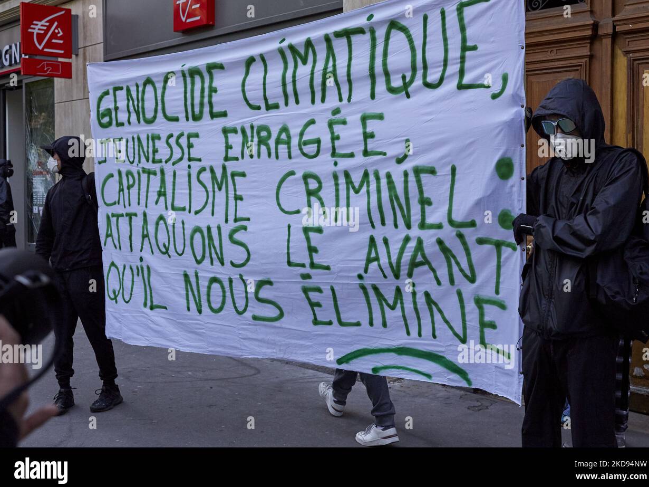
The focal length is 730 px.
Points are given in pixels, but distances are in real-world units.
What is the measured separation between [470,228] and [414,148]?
0.52 meters

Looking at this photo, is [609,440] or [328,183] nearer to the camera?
[609,440]

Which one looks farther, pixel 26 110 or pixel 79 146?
pixel 26 110

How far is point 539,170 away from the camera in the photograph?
341 centimetres

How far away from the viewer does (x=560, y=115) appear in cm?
315

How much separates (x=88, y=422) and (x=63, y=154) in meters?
1.95

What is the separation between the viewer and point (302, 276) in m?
4.19

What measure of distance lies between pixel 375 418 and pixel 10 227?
28.2ft

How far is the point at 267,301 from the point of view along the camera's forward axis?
14.3ft

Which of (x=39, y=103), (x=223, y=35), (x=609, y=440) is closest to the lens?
(x=609, y=440)

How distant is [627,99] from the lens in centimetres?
505

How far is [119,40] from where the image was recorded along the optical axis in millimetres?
10731

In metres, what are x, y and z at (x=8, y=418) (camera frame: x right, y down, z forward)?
(-0.57, 0.32, 1.32)

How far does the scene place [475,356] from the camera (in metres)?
3.52

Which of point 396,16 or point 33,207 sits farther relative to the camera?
point 33,207

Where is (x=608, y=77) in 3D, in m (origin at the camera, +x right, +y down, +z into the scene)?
(2.02, -1.18, 5.16)

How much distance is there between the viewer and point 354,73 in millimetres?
3952

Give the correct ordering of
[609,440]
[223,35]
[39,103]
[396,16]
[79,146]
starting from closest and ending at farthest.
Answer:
[609,440]
[396,16]
[79,146]
[223,35]
[39,103]

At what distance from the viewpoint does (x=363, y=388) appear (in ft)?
19.6

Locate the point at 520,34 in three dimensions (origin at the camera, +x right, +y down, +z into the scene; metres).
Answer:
(0.88, -0.95, 3.28)

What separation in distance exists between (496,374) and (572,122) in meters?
1.21

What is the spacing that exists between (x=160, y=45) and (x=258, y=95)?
5981 millimetres

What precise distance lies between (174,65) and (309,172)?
137 cm
